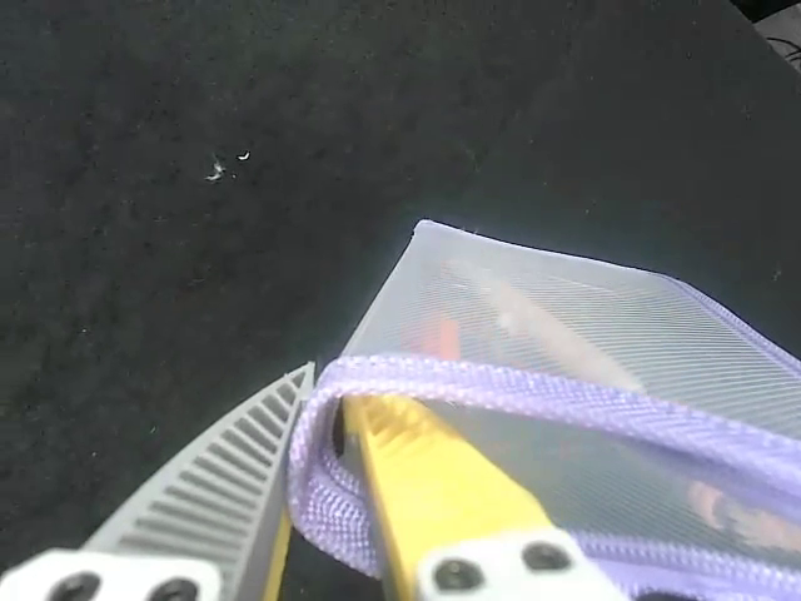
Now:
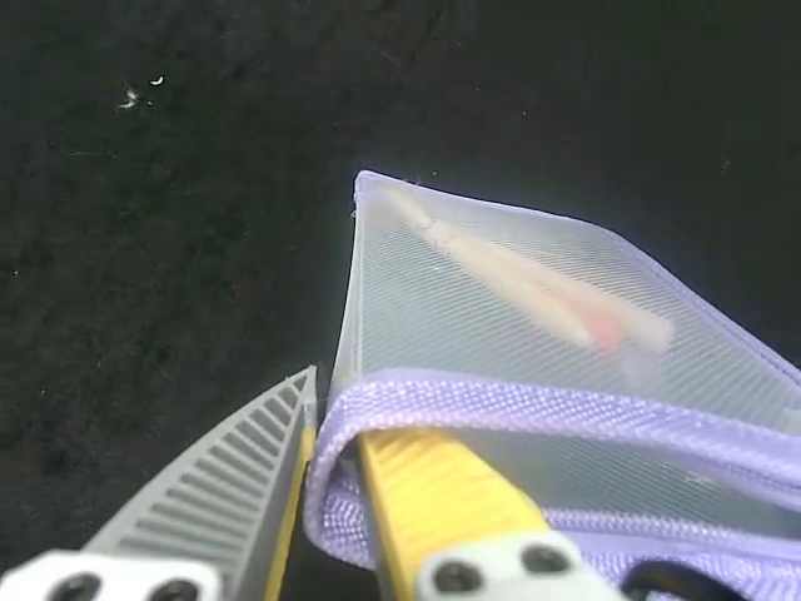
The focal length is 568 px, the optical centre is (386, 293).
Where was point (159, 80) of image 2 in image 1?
[246, 155]
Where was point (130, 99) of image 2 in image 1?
[217, 171]
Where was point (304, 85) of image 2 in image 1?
[382, 170]
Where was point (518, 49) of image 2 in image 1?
[589, 151]
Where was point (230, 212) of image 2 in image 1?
[299, 286]
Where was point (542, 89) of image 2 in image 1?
[610, 190]
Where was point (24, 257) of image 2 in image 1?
[93, 315]
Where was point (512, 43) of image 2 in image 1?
[583, 144]
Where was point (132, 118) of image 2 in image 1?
[215, 189]
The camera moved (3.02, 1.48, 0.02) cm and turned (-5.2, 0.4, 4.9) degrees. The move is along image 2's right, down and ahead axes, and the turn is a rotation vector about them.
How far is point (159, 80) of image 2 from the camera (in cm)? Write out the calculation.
In image 1: (246, 155)
Lens distortion: small
Without the rotation = (246, 155) rotated by (5.2, -0.4, -4.9) degrees = (224, 112)
Parallax in x = 224 − 159 = 65 px
Pixels from centre = 224 − 386 = -162 px
Depth = (focal length × move right − pixels from centre × move ahead) ÷ parallax = (568 × 3.02 − (-162) × 0.02) ÷ 65 = (1715.36 − (-3.24)) ÷ 65 = 1718.6 ÷ 65 = 26.4 cm
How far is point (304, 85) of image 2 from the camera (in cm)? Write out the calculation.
In image 1: (382, 170)
Lens distortion: small
Without the rotation = (382, 170) rotated by (5.2, -0.4, -4.9) degrees = (365, 116)
Parallax in x = 365 − 304 = 61 px
Pixels from centre = 365 − 386 = -21 px
Depth = (focal length × move right − pixels from centre × move ahead) ÷ parallax = (568 × 3.02 − (-21) × 0.02) ÷ 61 = (1715.36 − (-0.42)) ÷ 61 = 1715.78 ÷ 61 = 28.1 cm
